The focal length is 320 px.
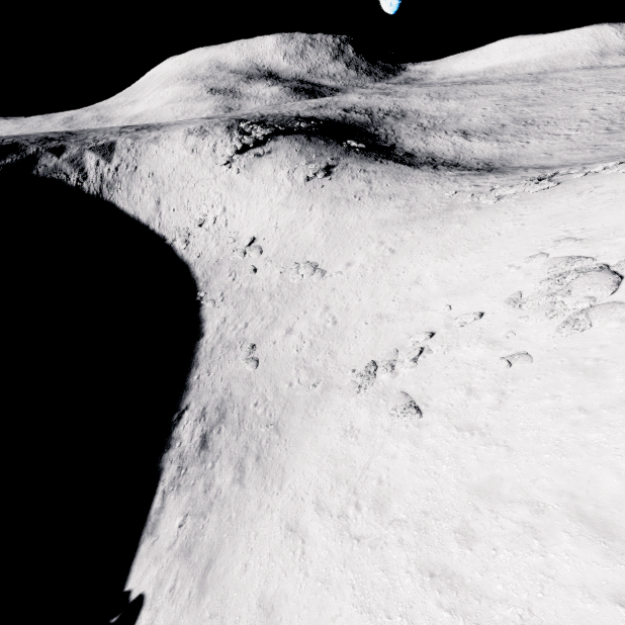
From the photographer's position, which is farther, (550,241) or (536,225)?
(536,225)

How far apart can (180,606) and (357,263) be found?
2339 centimetres

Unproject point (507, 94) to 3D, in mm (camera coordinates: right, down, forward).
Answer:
(42519, -47576, 71406)

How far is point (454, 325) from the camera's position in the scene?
14.9 m

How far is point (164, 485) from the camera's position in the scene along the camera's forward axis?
50.5ft

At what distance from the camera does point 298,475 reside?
1255cm

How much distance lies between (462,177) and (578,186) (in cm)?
1622

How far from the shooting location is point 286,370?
2029 centimetres

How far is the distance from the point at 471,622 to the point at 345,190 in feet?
126

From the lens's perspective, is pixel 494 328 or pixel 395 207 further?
pixel 395 207

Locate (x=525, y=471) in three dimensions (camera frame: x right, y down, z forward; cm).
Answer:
(514, 385, 783)

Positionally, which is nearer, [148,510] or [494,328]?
[494,328]

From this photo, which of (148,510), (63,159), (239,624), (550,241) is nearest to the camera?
(239,624)

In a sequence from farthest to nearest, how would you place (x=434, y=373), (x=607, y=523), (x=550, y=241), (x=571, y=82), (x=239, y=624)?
(x=571, y=82) → (x=550, y=241) → (x=434, y=373) → (x=239, y=624) → (x=607, y=523)

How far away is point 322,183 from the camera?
40683mm

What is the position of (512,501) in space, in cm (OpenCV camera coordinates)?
(460, 435, 748)

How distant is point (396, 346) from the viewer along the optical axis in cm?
1656

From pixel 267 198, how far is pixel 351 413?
3414 cm

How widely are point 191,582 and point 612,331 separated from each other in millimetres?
15003

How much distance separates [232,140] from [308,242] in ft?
84.6

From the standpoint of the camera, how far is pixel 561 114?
177ft

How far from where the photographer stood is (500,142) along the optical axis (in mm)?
49945

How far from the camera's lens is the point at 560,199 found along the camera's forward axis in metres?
19.0
